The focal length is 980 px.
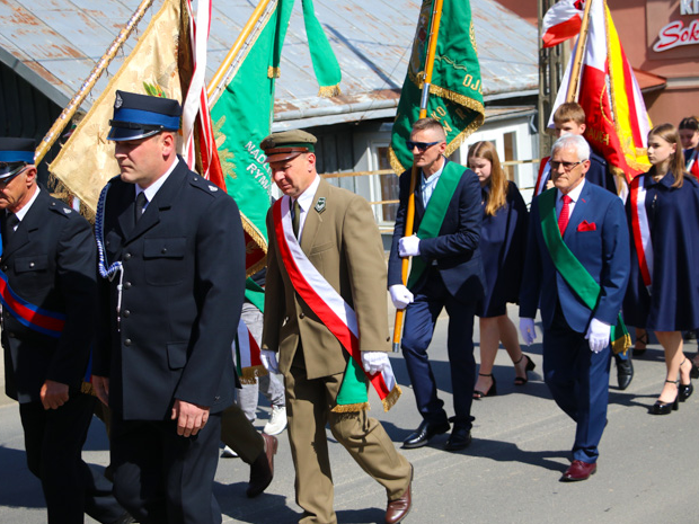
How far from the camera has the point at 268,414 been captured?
7.15m

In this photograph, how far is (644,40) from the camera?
2884 centimetres

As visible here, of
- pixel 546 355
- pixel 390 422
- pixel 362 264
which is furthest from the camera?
pixel 390 422

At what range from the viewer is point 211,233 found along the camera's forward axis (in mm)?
3603

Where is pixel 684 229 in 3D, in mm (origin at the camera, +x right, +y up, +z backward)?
(2359, 230, -6821)

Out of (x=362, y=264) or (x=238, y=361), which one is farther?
(x=238, y=361)

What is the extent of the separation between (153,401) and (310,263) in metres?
1.26

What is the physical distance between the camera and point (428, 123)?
6.00m

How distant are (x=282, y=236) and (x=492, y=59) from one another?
1479 cm

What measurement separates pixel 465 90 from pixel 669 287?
78.5 inches

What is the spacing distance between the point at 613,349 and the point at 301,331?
2095 mm

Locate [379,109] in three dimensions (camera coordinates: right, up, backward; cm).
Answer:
(47, 237, -1526)

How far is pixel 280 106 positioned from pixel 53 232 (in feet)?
31.3

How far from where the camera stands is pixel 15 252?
4.26 m

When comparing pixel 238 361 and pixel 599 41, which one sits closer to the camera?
pixel 238 361

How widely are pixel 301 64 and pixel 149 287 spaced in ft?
39.6

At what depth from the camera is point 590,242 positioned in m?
5.39

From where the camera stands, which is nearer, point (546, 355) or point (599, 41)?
point (546, 355)

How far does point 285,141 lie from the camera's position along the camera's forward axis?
4.52m

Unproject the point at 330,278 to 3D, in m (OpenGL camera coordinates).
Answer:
(-0.09, -0.08, -4.66)

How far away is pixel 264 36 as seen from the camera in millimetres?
6574

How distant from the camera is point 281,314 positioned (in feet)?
16.2

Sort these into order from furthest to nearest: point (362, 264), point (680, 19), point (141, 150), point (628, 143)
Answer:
point (680, 19)
point (628, 143)
point (362, 264)
point (141, 150)
